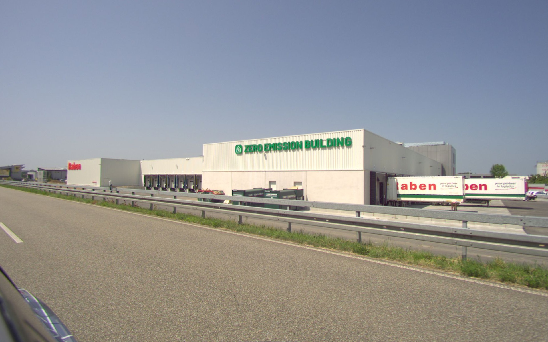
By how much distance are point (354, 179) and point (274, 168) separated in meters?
10.4

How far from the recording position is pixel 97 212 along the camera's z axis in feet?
38.6

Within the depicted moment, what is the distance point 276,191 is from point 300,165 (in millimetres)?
6087

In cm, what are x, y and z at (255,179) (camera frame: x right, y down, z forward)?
(-190, 117, 3700)

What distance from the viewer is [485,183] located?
40327 mm

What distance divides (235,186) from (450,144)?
65.5m

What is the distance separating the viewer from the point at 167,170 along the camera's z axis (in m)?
77.3

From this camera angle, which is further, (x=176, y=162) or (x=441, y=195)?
(x=176, y=162)

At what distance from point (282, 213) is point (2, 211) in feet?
70.6

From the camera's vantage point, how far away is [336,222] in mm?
24397

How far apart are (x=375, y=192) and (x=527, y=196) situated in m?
25.4

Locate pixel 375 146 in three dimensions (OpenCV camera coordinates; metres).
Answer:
(11.73, -2.50, 31.67)

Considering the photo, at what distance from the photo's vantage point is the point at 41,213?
11447 millimetres

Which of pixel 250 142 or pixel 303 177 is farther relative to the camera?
pixel 250 142

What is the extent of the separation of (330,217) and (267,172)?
11.3 m

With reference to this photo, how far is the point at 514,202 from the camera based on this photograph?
3837cm

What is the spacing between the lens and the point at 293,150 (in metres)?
33.6

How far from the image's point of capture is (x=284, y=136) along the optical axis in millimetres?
34540

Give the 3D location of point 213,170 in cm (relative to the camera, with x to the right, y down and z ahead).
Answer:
(-834, 6, 4221)

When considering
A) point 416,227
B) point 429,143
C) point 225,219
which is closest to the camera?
point 416,227

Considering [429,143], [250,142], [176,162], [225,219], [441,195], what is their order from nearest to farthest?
[225,219], [441,195], [250,142], [176,162], [429,143]

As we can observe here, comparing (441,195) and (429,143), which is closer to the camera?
(441,195)

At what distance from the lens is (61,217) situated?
1059cm
